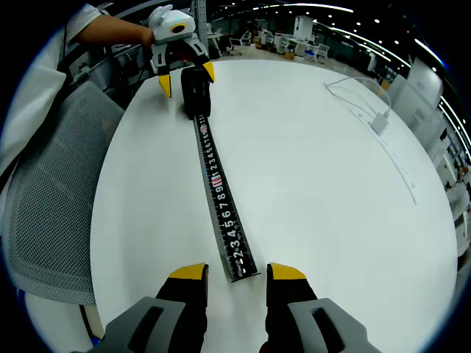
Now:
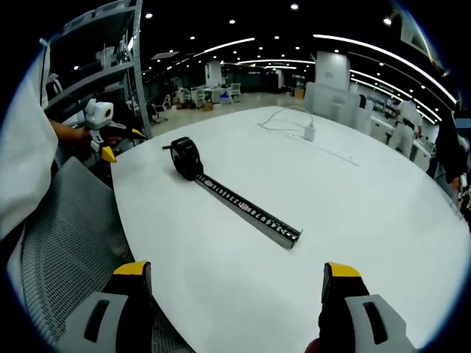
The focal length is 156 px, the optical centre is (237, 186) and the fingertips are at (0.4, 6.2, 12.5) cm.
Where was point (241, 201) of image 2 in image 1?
[218, 172]
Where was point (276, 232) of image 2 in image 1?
[227, 246]
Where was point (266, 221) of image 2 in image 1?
[227, 221]
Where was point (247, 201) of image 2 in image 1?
[224, 176]
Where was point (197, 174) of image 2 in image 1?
[201, 114]
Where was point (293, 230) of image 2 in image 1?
[251, 260]
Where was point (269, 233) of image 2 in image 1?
[218, 240]
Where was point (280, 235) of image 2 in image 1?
[227, 254]
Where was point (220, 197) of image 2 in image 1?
[201, 153]
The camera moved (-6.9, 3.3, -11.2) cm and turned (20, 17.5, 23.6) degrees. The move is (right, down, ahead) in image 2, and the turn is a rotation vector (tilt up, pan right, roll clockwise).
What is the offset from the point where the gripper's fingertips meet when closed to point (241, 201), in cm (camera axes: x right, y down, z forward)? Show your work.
In image 1: (218, 172)
Lens distortion: small
Corrected for the turn = (218, 172) rotated by (-20, -17.5, -23.6) degrees = (173, 249)
Parallax in x = 173 - 241 = -68 px
Pixels from centre = 173 - 237 = -64 px
Depth = (focal length * move right - pixels from centre * move ahead) / parallax = (156 * (-6.9) - (-64) * (-11.2)) / (-68) = (-1076.4 - 716.8) / (-68) = -1793.2 / (-68) = 26.4 cm
Right of the camera = (x - centre x) * depth / focal length = (241 - 237) * 26.4 / 156 = 0.7 cm
Down from the camera = (y - centre y) * depth / focal length = (201 - 186) * 26.4 / 156 = 2.5 cm
From the fingertips = (right, down, depth) - fingertips = (0.7, 2.5, 26.4) - (0.4, 6.2, 12.5) = (0.3, -3.7, 13.9) cm
Between the fingers? no
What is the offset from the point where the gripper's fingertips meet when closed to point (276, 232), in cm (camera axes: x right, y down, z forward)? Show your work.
In image 1: (227, 246)
Lens distortion: small
Corrected for the turn = (227, 246) rotated by (-20, -17.5, -23.6) degrees = (216, 336)
Parallax in y = 336 - 232 = 104 px
Pixels from centre = 336 - 186 = 150 px
Depth = (focal length * move down - pixels from centre * move ahead) / parallax = (156 * 3.3 - 150 * (-11.2)) / 104 = (514.8 - (-1680)) / 104 = 2194.8 / 104 = 21.1 cm
Right of the camera: about 5.6 cm
Down from the camera: about 6.5 cm
From the fingertips = (right, down, depth) - fingertips = (5.6, 6.5, 21.1) - (0.4, 6.2, 12.5) = (5.2, 0.3, 8.6) cm
Between the fingers? no
